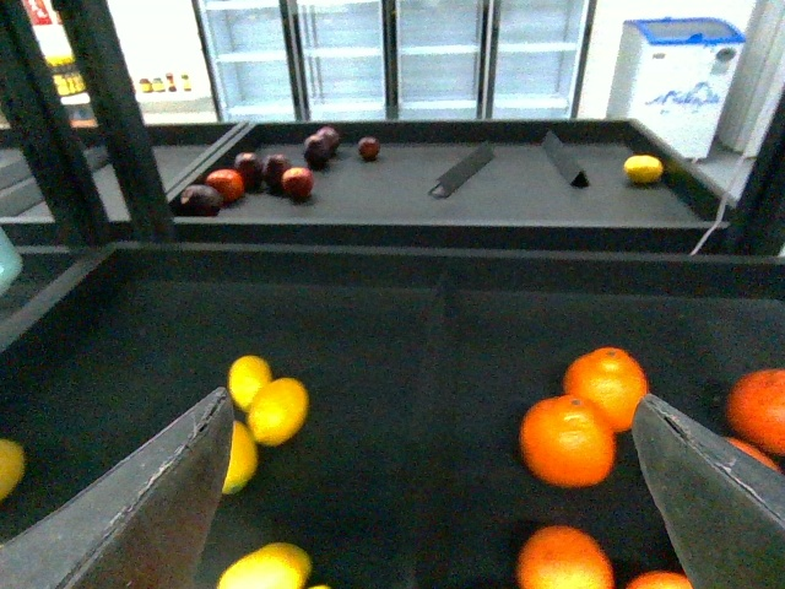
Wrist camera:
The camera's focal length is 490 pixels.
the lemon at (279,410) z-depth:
56.4 centimeters
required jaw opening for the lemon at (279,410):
6.3 centimeters
